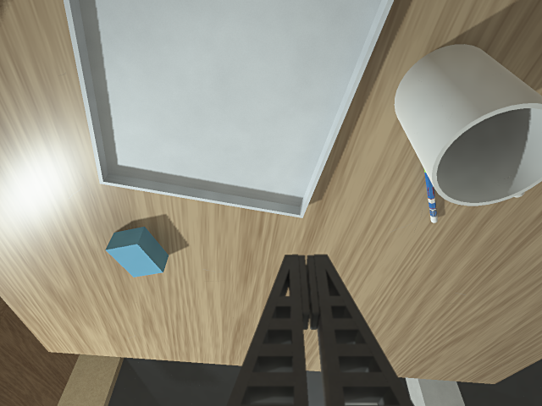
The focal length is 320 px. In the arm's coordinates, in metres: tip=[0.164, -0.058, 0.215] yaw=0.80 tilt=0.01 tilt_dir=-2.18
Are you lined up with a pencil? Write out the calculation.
Pencil: pixel (431, 199)
Spot straight below the gripper: (292, 68)
Gap right in the picture ≈ 0.153 m
Gap up in the picture ≈ -0.140 m
Picture right, in the arm's axes = (cos(yaw), sin(yaw)) = (cos(0.80), sin(0.80)) = (0.697, 0.717)
Picture up, in the arm's axes = (-sin(yaw), cos(yaw)) = (-0.717, 0.697)
Move = gap right × picture right + gap up × picture up = 0.153 × (0.697, 0.717) + (-0.140) × (-0.717, 0.697) = (0.207, 0.012) m
New position = tip + move = (0.164, -0.058) + (0.207, 0.012) = (0.371, -0.046) m
Length of the move = √(0.207² + 0.012²) = 0.207 m
Lined up (within 0.02 m)? 0.207 ≥ 0.02, so no
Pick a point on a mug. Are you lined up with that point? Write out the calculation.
Mug: pixel (457, 104)
Spot straight below the gripper: (292, 68)
Gap right in the picture ≈ 0.100 m
Gap up in the picture ≈ 0.004 m
Picture right, in the arm's axes = (cos(yaw), sin(yaw)) = (cos(0.80), sin(0.80)) = (0.697, 0.717)
Picture up, in the arm's axes = (-sin(yaw), cos(yaw)) = (-0.717, 0.697)
Move = gap right × picture right + gap up × picture up = 0.100 × (0.697, 0.717) + 0.004 × (-0.717, 0.697) = (0.067, 0.074) m
New position = tip + move = (0.164, -0.058) + (0.067, 0.074) = (0.231, 0.016) m
Length of the move = √(0.067² + 0.074²) = 0.100 m
Lined up (within 0.02 m)? 0.100 ≥ 0.02, so no
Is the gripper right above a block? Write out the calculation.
Block: pixel (137, 252)
Spot straight below the gripper: (292, 68)
Gap right in the picture ≈ -0.183 m
Gap up in the picture ≈ -0.208 m
Picture right, in the arm's axes = (cos(yaw), sin(yaw)) = (cos(0.80), sin(0.80)) = (0.697, 0.717)
Picture up, in the arm's axes = (-sin(yaw), cos(yaw)) = (-0.717, 0.697)
Move = gap right × picture right + gap up × picture up = -0.183 × (0.697, 0.717) + (-0.208) × (-0.717, 0.697) = (0.022, -0.276) m
New position = tip + move = (0.164, -0.058) + (0.022, -0.276) = (0.186, -0.334) m
Length of the move = √(0.022² + (-0.276)²) = 0.277 m
Lined up (within 0.02 m)? 0.277 ≥ 0.02, so no
